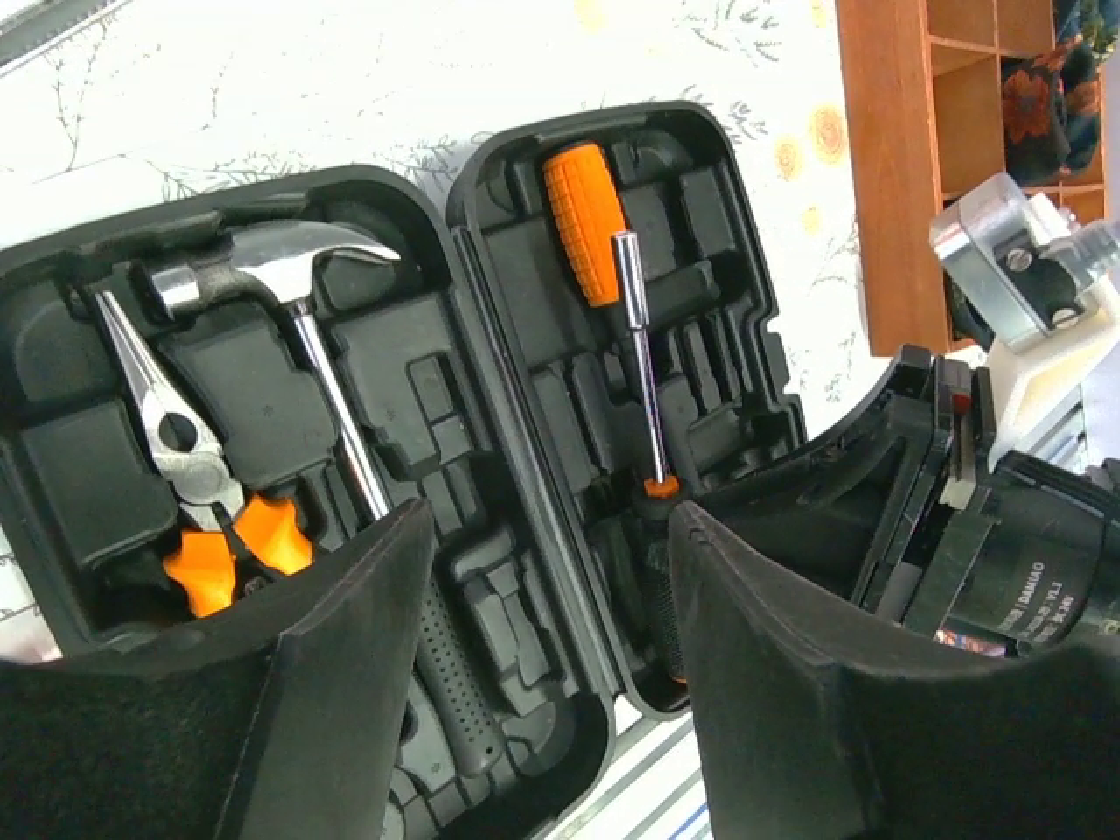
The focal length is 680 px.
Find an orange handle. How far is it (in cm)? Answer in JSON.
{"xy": [585, 202], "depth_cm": 26.6}
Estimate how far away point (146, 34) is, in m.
0.207
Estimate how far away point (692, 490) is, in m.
0.308
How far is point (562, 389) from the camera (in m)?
0.274
